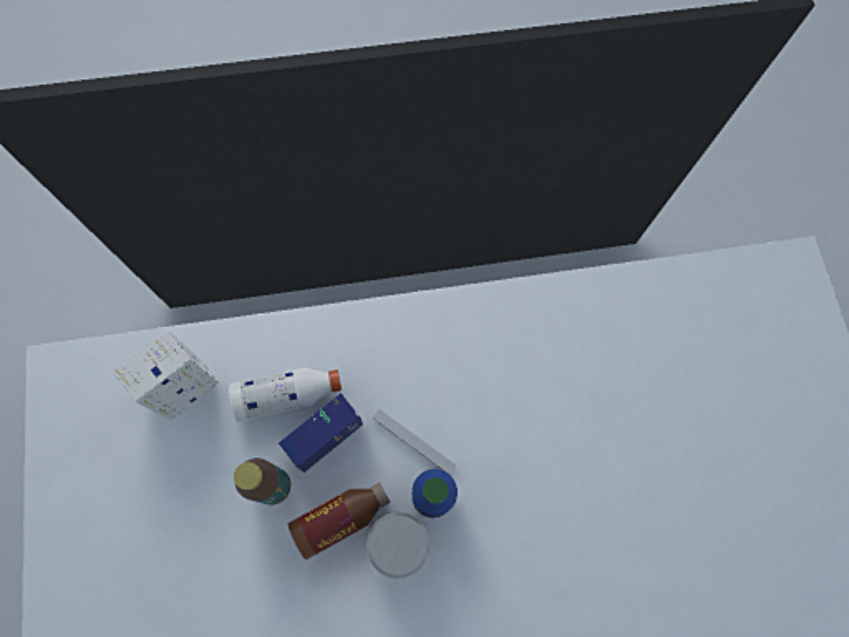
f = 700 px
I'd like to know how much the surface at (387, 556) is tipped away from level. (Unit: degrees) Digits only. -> 0
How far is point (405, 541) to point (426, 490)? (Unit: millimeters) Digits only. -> 63
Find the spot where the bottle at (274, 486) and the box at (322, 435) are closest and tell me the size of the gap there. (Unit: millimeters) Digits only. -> 18
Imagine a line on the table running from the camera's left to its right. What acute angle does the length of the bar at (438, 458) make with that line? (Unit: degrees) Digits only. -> 36
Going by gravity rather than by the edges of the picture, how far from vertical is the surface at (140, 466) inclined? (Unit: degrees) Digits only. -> 90
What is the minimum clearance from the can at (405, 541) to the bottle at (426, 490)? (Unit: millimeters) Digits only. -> 10
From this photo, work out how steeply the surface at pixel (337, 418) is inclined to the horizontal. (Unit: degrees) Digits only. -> 1
